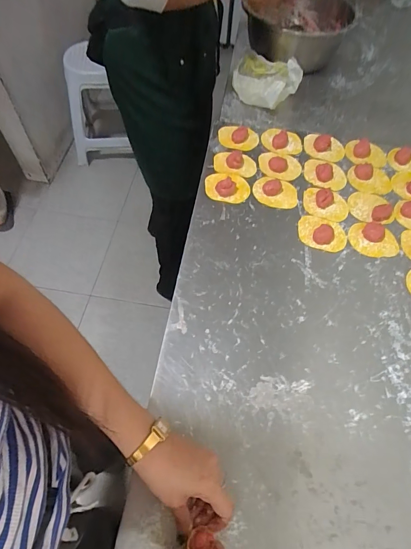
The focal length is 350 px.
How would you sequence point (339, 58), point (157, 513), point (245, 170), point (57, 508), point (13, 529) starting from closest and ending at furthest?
point (13, 529)
point (57, 508)
point (157, 513)
point (245, 170)
point (339, 58)

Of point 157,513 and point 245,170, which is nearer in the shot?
point 157,513

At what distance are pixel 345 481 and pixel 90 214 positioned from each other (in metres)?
1.459

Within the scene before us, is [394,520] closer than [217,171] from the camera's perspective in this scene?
Yes

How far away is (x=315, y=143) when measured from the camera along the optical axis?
2.338 ft

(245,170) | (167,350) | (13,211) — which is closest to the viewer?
(167,350)

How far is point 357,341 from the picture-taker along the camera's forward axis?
1.731ft

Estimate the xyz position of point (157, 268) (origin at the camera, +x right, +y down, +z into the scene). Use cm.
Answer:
(-20.3, -2.3, 145.4)

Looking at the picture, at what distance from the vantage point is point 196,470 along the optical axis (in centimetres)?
36.1

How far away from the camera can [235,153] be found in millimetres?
709

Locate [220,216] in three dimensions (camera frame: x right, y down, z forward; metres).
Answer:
(0.027, -0.108, 0.641)

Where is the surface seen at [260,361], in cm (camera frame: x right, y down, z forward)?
(8.0, 12.7, 50.5)

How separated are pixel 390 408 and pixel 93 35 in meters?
0.989

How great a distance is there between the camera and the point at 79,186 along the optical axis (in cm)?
169.0

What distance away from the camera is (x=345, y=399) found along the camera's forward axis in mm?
479

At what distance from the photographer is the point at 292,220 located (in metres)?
0.640

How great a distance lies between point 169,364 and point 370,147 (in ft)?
1.986

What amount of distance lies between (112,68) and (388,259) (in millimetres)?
768

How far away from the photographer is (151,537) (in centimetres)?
39.5

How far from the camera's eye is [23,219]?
5.274 ft

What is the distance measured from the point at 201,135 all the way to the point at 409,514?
0.851 meters

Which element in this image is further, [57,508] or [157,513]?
[157,513]

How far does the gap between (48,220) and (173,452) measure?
1483 millimetres
